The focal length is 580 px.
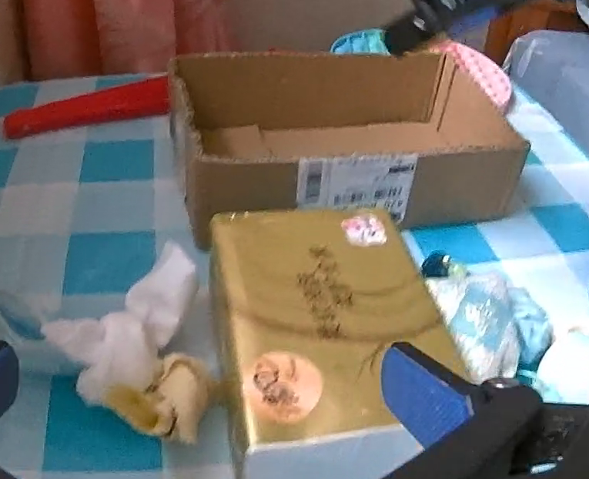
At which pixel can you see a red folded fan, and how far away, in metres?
(87, 106), 0.443 metres

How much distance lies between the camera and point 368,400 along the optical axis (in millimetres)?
203

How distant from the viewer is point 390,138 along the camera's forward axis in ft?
1.487

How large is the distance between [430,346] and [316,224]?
8.4cm

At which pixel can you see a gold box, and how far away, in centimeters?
(321,334), 22.4 centimeters

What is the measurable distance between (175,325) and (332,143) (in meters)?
0.226

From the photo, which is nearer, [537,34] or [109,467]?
[109,467]

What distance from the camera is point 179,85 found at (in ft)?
1.155

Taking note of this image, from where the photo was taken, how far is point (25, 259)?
0.321m

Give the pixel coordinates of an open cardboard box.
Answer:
(344, 149)

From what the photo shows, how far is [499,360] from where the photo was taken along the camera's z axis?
251 millimetres

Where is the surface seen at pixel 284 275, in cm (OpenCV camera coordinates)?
(-0.4, 1.5, 24.8)

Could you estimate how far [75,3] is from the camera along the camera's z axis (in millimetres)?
575

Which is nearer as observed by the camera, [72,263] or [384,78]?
[72,263]

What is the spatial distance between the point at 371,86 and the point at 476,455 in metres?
0.395

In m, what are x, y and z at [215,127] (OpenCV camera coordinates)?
(-0.059, -0.085, 0.429)

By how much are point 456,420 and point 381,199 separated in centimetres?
25.0

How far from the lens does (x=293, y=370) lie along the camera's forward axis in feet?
0.690

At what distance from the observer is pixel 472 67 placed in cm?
58.0

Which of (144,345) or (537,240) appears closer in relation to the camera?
(144,345)
